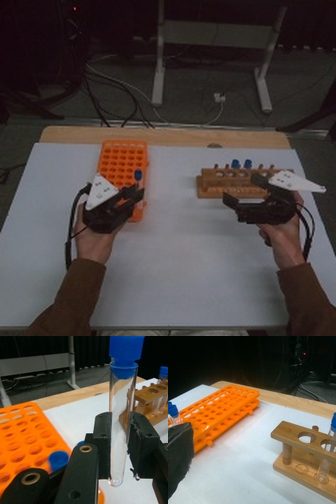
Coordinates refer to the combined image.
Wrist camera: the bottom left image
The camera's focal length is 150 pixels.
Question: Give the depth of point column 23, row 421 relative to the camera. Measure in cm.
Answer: 26.9

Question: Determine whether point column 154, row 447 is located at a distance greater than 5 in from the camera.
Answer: nope

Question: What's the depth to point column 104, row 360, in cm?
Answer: 255.4

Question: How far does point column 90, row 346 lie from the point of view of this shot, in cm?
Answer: 227.8

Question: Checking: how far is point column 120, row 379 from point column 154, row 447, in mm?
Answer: 38

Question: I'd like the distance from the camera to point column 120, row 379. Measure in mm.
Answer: 64

